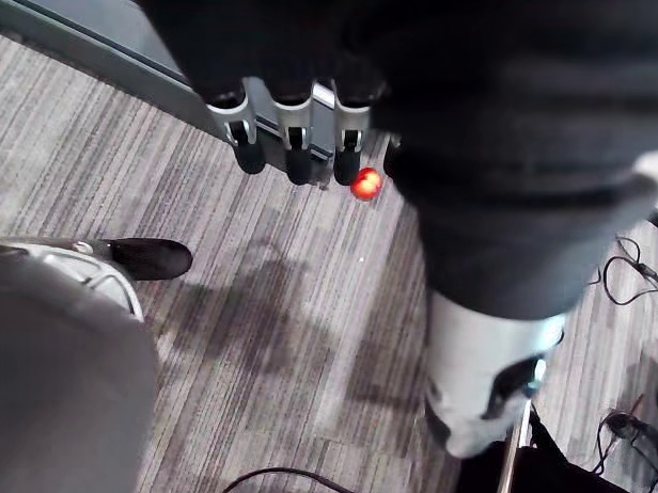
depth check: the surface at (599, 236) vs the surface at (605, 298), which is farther the surface at (605, 298)
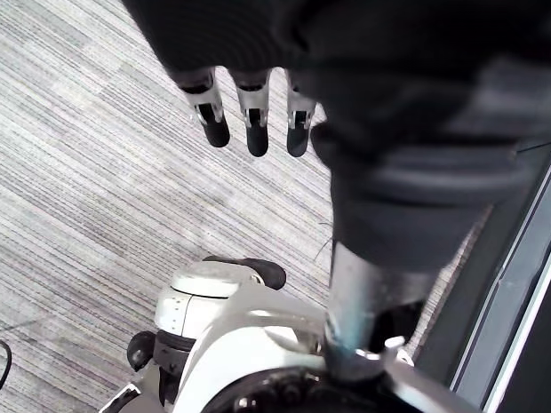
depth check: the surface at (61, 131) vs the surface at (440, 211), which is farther the surface at (61, 131)
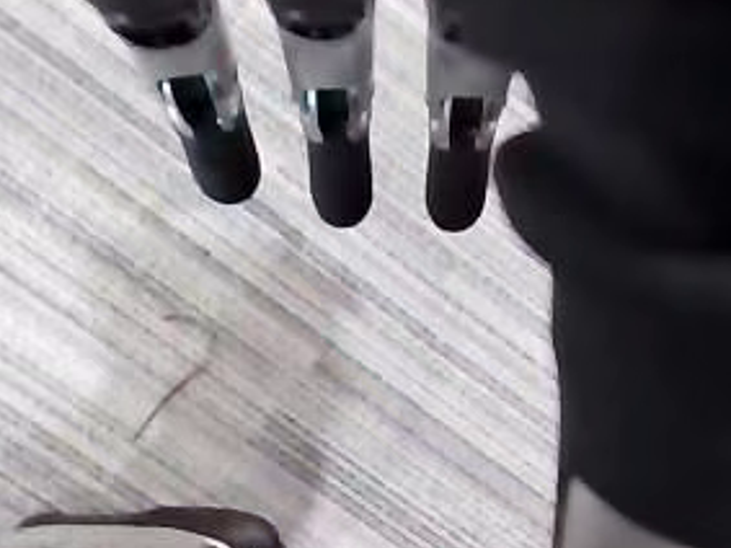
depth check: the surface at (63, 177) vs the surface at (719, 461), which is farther the surface at (63, 177)
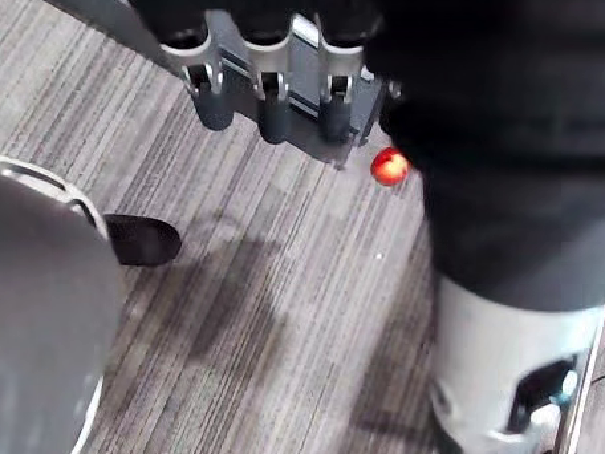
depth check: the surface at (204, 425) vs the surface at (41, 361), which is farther the surface at (204, 425)
